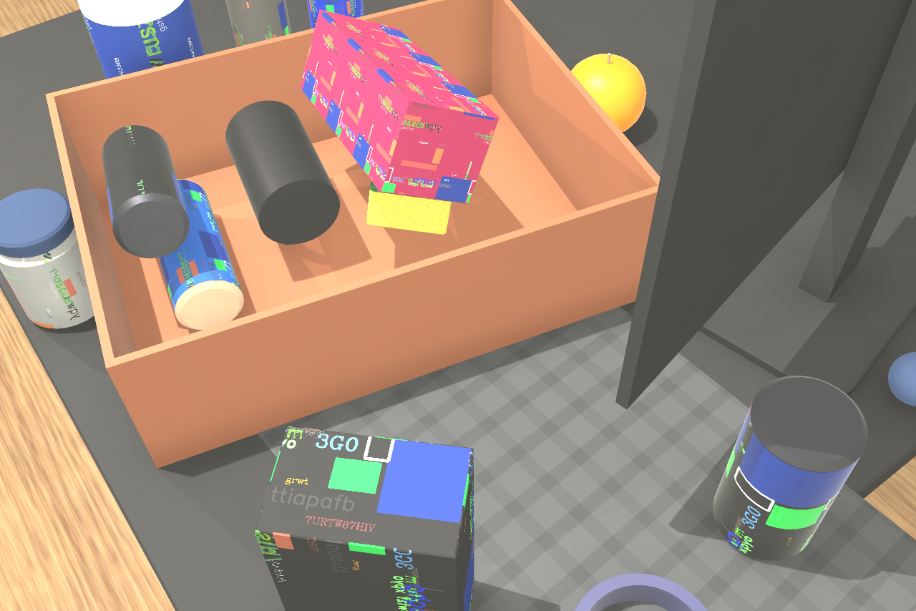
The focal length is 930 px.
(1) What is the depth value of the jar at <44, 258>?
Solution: Approx. 0.687 m
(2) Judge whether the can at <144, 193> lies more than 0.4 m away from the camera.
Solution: Yes
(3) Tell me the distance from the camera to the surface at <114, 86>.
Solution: Approx. 0.763 m
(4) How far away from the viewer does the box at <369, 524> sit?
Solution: Approx. 0.453 m
